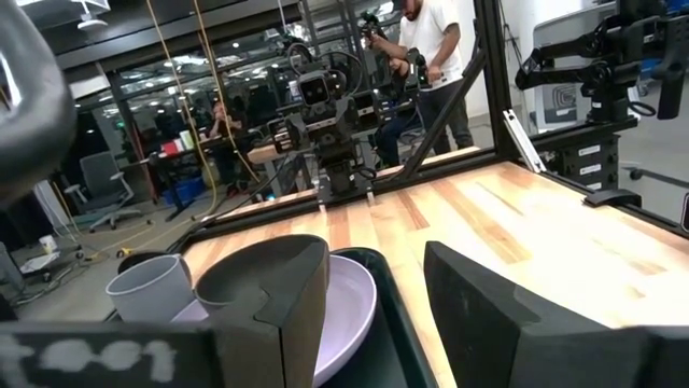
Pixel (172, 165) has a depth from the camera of 3.9 meters.
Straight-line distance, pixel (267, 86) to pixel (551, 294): 3.7 meters.
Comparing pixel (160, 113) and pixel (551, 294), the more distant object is pixel (160, 113).
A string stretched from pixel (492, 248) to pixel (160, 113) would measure 4.3 meters.
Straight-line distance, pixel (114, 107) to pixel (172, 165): 1.0 meters.
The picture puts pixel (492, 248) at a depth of 0.5 meters.
